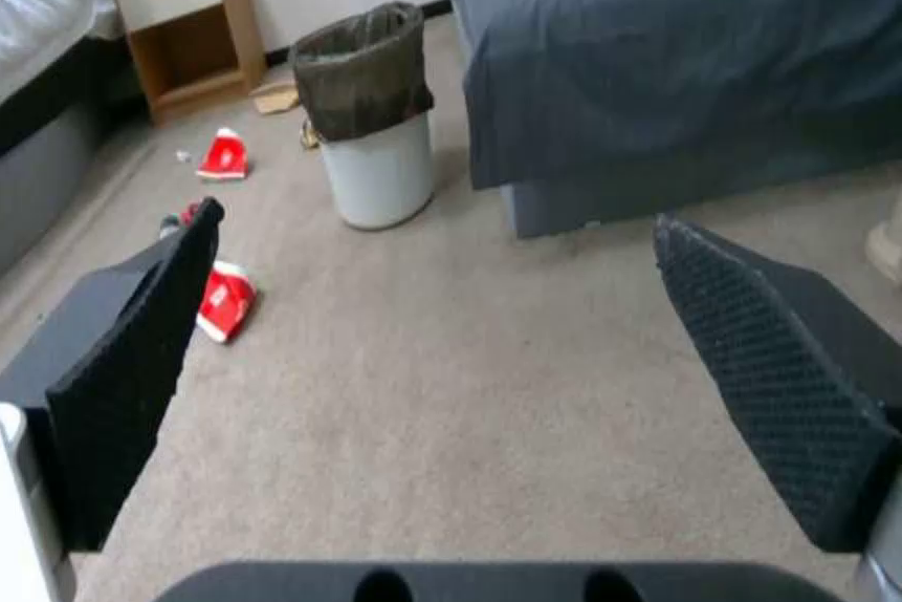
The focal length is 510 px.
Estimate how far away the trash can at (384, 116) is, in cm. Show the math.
True span ≈ 21.1 cm
Opposite edges: (316, 133), (433, 104)
Span in the image = √((433 − 316)² + (133 − 104)²) = 121 px
Distance = focal length × true span / span in the image = 510 × 21.1 / 121 = 88.9 cm
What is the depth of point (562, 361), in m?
0.627
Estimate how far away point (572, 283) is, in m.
0.727
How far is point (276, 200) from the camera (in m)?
1.180
